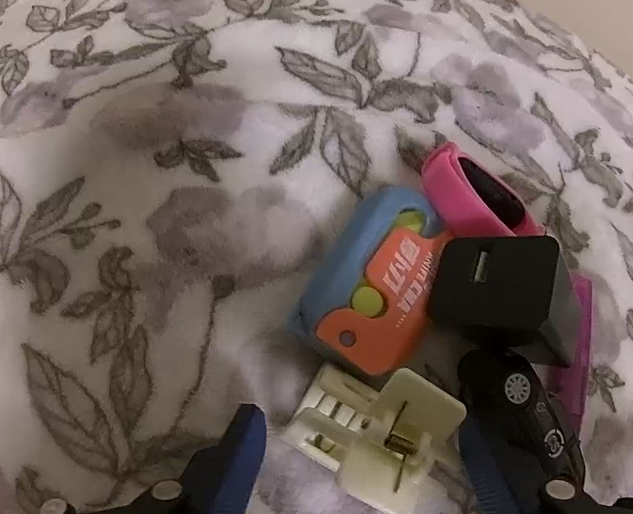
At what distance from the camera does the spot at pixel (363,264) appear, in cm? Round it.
13 cm.
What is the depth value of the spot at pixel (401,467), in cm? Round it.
9 cm.
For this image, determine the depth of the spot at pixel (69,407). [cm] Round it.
12 cm.
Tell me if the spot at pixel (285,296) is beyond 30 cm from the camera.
No.
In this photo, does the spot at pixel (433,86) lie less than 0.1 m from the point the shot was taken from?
No.
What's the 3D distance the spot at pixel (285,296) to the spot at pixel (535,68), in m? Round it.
0.24 m.
